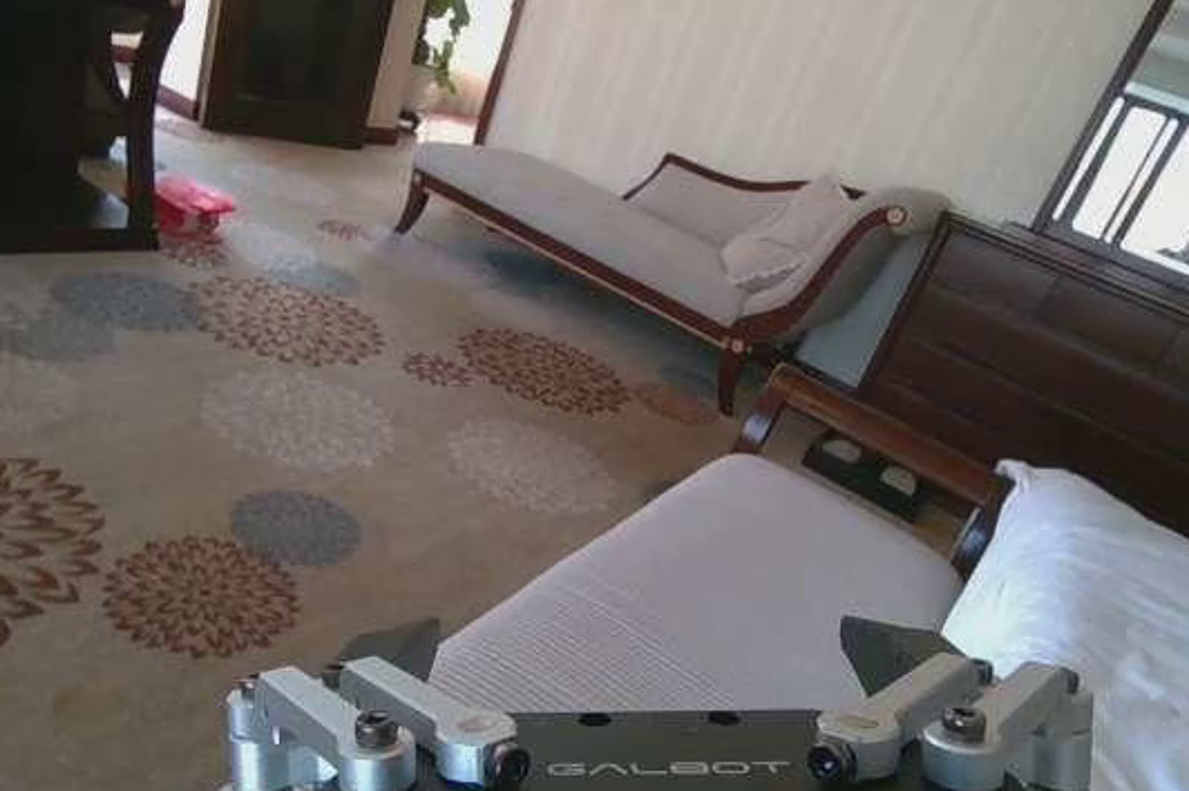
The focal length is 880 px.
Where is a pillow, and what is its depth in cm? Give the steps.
Location: (772, 249)
Endpoints: (729, 280), (846, 194)
Apparent size = √((846 - 729)² + (280 - 194)²) = 145 px
Physical size ≈ 52.2 cm
Distance = focal length · physical size / apparent size = 880 · 52.2 / 145 = 316.8 cm
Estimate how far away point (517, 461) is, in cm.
223.2
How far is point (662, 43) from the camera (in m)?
3.58
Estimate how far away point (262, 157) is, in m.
3.83
